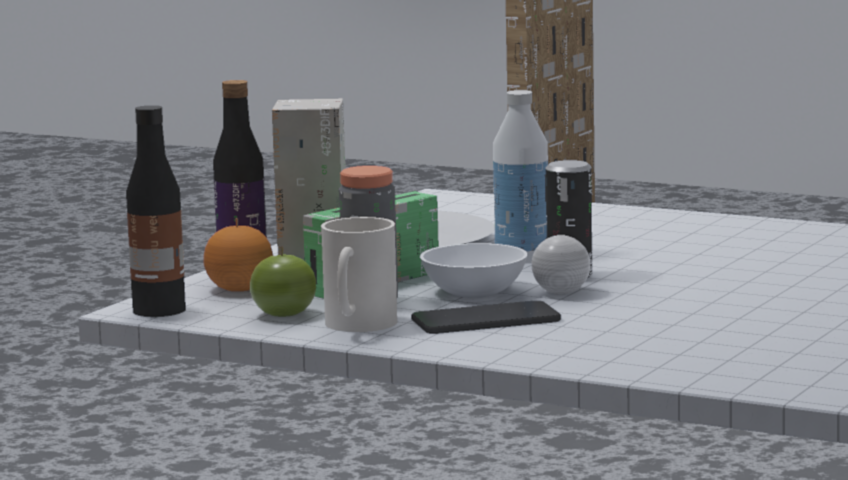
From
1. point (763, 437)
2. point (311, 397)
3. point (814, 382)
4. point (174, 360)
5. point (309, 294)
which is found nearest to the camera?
point (814, 382)

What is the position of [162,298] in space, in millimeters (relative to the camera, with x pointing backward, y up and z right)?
(-2594, -65, -290)

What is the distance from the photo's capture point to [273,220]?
6.985 meters

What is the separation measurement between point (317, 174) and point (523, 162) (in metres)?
0.251

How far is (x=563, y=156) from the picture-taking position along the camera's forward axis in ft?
18.052

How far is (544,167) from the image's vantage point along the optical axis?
279.6 centimetres

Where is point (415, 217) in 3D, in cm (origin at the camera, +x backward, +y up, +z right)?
(-273.3, 2.6, -1.0)

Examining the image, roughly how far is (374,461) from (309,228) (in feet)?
6.800

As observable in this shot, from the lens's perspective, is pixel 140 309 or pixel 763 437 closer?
pixel 140 309

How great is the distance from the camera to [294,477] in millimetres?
4591

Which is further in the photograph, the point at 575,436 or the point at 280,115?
the point at 575,436

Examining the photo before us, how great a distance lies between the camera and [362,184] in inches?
101.61

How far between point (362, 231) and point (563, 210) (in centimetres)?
26.3

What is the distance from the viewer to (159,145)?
257.5 cm

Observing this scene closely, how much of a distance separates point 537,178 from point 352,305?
0.385m

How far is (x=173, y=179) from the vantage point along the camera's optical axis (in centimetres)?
258.7

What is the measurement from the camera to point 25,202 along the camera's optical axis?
289.48 inches
